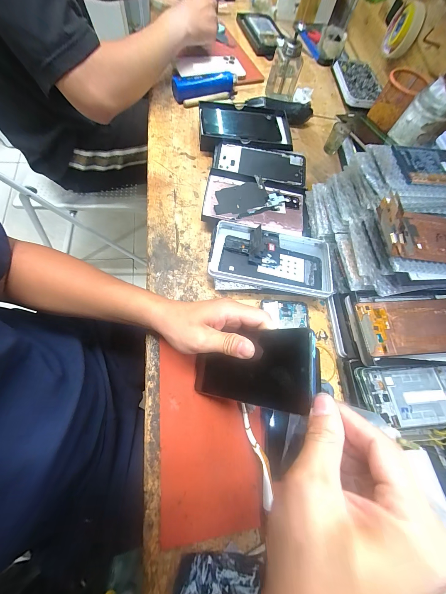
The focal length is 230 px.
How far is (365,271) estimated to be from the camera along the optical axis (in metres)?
0.300

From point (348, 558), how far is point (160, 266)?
1.119 feet

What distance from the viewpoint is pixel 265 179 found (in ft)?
1.336

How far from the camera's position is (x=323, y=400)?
0.173 m

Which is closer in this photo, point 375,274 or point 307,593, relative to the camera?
point 307,593

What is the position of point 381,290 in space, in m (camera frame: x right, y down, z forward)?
(0.194, -0.007, 0.286)

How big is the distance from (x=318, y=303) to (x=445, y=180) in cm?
20.9

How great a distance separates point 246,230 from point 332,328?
20.6cm

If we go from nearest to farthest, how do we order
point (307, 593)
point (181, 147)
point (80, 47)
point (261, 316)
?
point (307, 593), point (261, 316), point (80, 47), point (181, 147)

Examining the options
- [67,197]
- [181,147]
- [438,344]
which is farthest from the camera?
[67,197]

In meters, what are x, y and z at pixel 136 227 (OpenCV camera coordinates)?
(-0.432, -0.345, 1.162)

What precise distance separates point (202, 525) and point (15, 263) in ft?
1.228

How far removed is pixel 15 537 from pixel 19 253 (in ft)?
0.975

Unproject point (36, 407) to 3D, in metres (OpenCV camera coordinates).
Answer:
(-0.214, 0.127, 0.268)

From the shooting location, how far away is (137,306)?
0.279m

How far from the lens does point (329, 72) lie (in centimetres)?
56.6

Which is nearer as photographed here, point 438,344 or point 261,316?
point 261,316

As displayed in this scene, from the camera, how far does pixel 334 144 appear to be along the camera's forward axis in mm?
470

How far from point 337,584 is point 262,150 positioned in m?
0.520

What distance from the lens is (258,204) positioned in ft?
1.298

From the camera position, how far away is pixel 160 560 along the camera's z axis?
0.242 meters

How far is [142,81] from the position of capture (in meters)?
0.372

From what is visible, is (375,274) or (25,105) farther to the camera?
(25,105)
